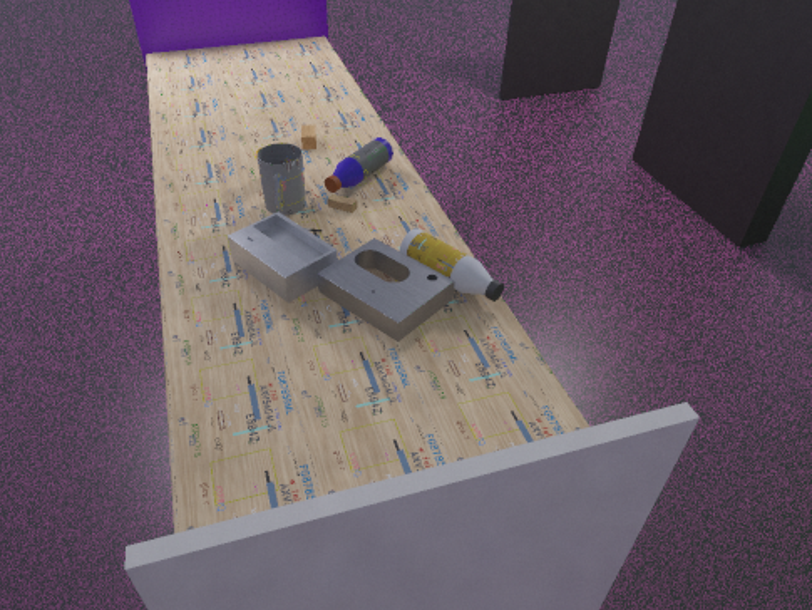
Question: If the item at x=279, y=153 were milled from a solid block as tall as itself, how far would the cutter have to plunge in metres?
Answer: 0.101 m

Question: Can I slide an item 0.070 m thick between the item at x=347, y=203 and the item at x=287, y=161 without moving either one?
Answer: no

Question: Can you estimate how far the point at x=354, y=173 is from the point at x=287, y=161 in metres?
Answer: 0.125 m

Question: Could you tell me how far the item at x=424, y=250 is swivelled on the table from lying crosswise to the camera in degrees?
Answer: 43°

